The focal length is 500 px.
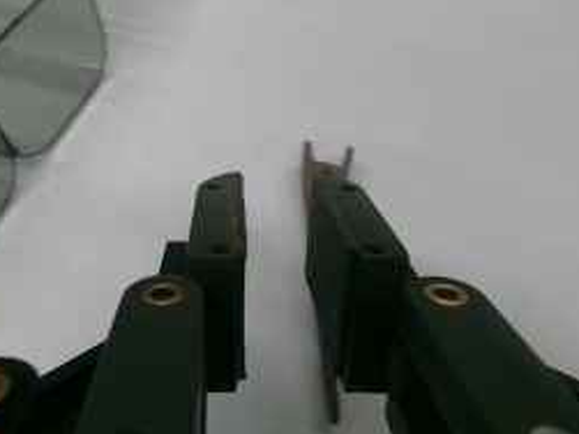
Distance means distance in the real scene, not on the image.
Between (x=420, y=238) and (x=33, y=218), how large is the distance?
0.389 feet

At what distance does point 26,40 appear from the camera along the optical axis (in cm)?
14.0

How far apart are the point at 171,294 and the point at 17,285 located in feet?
0.304

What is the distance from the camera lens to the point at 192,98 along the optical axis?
180mm

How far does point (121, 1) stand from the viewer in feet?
0.700

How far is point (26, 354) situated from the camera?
0.128m

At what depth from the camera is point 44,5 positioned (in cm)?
14.3

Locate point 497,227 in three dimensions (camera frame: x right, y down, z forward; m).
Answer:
(0.059, 0.003, 0.152)

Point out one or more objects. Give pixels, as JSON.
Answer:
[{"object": "thin brown fork-tipped strip", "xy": [326, 167]}]

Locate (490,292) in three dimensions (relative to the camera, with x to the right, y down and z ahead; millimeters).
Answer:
(53, 20, 141)

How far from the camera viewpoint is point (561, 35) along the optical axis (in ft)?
0.655

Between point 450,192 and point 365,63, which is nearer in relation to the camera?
point 450,192

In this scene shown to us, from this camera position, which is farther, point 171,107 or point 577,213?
point 171,107

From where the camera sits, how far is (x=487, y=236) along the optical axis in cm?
15.1

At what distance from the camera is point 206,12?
20.8 centimetres

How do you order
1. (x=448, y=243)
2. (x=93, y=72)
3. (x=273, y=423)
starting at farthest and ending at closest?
(x=93, y=72) > (x=448, y=243) > (x=273, y=423)

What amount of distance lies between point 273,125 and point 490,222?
75mm

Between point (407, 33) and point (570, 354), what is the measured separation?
12.7 centimetres
